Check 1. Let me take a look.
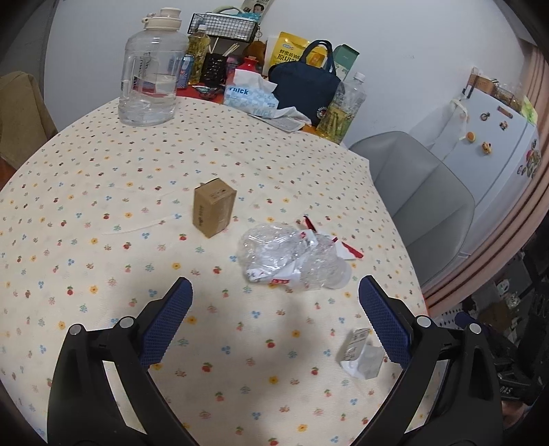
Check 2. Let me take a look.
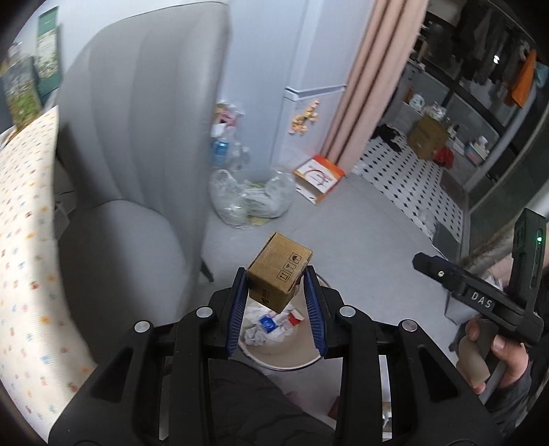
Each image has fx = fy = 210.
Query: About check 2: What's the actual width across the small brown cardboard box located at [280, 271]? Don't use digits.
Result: twenty-nine millimetres
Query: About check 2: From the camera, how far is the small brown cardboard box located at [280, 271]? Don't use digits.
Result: one hundred sixteen millimetres
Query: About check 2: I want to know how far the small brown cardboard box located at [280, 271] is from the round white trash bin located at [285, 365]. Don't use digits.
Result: three hundred seventy-nine millimetres
